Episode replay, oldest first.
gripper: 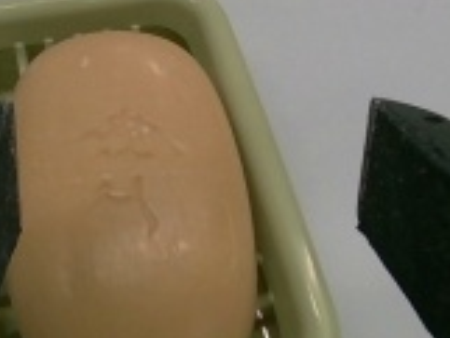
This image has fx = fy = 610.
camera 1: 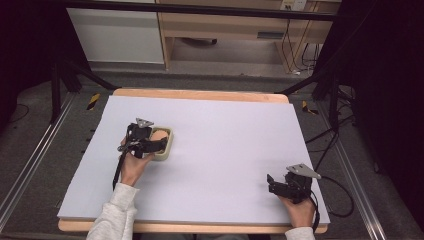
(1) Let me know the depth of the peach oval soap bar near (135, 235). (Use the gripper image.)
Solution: around 0.127 m
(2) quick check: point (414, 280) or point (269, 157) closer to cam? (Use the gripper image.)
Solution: point (414, 280)
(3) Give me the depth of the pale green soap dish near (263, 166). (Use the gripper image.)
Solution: around 0.158 m
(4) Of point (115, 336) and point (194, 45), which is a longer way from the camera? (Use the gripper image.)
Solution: point (194, 45)
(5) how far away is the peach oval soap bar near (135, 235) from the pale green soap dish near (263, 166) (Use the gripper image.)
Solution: around 0.045 m
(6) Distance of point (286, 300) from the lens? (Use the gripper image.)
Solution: around 0.147 m
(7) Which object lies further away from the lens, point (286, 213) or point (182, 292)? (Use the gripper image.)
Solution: point (286, 213)
